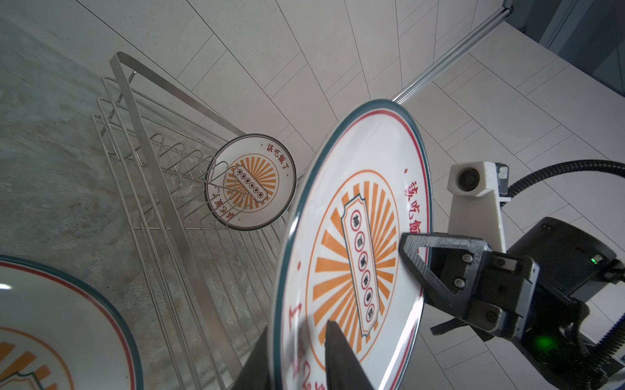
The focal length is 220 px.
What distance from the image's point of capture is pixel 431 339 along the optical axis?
64.7cm

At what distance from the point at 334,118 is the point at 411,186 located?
26.38 inches

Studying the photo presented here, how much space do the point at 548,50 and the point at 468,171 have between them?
860mm

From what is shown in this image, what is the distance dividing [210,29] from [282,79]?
0.195 meters

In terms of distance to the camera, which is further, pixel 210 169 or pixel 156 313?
pixel 210 169

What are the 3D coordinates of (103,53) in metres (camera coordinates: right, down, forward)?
(-0.351, -0.258, 0.386)

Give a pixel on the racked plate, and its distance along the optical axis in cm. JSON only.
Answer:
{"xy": [251, 182], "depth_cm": 41.5}

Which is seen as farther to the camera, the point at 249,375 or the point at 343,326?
the point at 343,326

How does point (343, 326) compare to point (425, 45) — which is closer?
point (343, 326)

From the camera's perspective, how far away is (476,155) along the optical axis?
27.55 inches

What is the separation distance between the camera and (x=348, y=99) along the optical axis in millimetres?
737

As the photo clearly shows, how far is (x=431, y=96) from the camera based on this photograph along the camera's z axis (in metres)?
0.795

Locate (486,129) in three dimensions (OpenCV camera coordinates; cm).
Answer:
(59.5, -23.7, 70.2)

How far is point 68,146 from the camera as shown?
269 millimetres

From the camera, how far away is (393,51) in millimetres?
665

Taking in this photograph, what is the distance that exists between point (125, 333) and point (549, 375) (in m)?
0.396

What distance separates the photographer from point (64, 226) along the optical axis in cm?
22.0

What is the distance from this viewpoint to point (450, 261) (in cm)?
19.4
